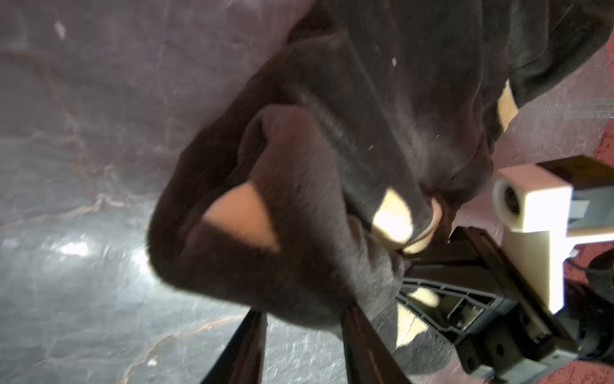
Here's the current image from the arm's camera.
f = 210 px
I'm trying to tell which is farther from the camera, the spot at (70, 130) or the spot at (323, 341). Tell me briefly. The spot at (323, 341) lies farther out.
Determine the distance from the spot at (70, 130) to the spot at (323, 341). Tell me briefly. roughly 0.249 m
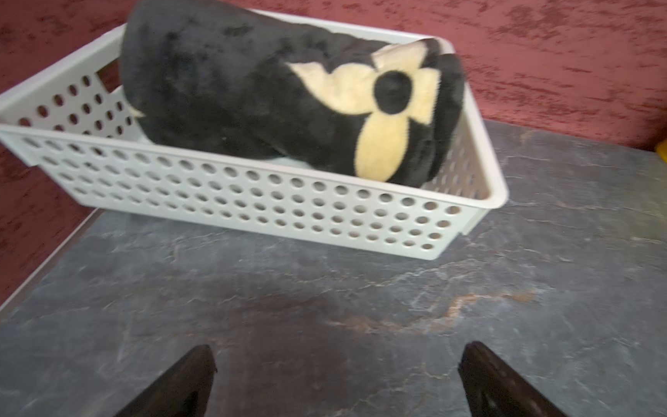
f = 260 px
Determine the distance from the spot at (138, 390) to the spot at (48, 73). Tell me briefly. roughly 0.216 m
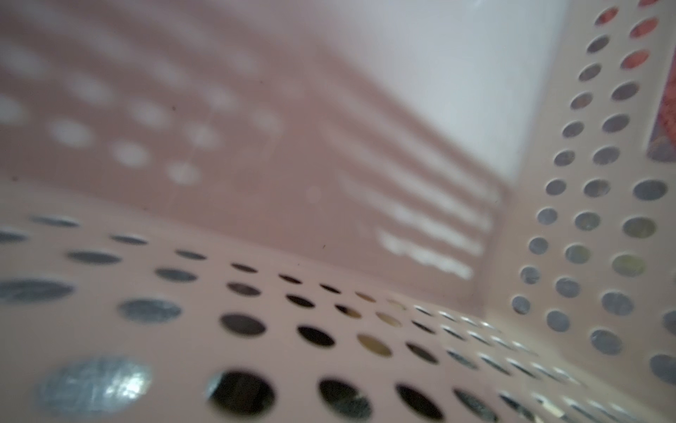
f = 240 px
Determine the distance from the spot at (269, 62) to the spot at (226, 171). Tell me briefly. roughly 0.044 m
